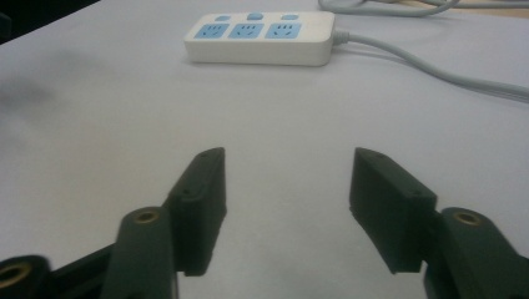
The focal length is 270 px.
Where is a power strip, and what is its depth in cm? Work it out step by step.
Position in the image: (285, 39)
Edge pixels: (185, 38), (332, 38)
Size in the image = 332 - 185 = 147 px
True size ≈ 16.4 cm
Depth = focal length · true size / size in the image = 270 · 16.4 / 147 = 30.1 cm
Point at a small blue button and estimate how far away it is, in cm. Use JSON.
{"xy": [256, 15], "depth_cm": 32.2}
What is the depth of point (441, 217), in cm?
6.7
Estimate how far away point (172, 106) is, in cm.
27.7
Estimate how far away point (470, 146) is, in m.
0.20
